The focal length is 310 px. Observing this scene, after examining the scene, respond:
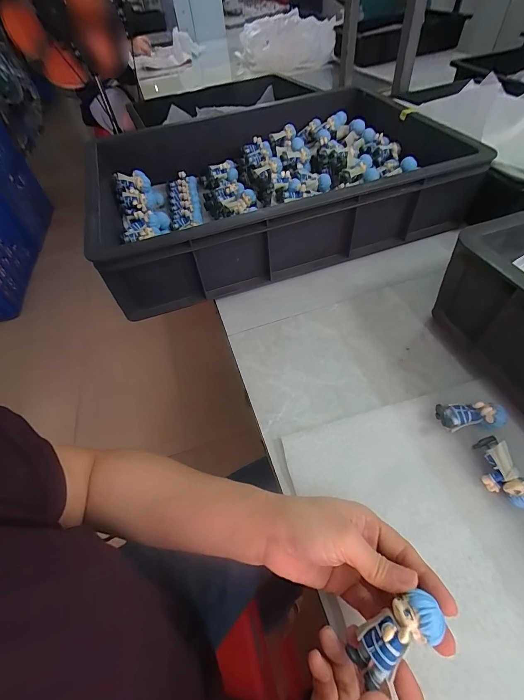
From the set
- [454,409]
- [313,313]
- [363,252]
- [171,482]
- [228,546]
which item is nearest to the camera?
[228,546]

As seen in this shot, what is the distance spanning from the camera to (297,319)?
0.45 meters

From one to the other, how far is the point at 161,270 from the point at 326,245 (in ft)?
0.82

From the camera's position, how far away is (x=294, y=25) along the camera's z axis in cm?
147.7

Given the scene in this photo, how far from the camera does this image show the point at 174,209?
24.34 inches

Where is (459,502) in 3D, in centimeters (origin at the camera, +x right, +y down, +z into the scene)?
(18.5, 14.2, 29.1)

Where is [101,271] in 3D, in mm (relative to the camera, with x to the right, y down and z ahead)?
(-195, -95, 380)

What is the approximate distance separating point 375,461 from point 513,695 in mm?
173

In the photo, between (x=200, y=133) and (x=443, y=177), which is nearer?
(x=443, y=177)

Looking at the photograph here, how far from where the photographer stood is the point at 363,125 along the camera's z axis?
0.66m

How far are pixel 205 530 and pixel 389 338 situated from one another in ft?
1.04

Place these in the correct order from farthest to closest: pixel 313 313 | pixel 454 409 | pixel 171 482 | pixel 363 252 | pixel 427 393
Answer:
pixel 363 252 > pixel 313 313 > pixel 427 393 > pixel 454 409 > pixel 171 482

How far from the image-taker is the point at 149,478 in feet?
0.91

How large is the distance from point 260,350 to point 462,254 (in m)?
0.26

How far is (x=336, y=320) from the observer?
439 millimetres

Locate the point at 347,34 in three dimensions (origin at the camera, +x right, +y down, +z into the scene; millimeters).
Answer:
(256, -943, 933)

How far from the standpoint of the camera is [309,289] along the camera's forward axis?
48.0cm

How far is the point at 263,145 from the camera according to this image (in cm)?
66.3

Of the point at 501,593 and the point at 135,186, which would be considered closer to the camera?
the point at 501,593

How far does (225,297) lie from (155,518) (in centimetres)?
31.4

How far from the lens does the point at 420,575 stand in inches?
8.31

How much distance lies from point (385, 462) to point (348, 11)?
1204mm

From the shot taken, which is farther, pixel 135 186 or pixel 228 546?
pixel 135 186
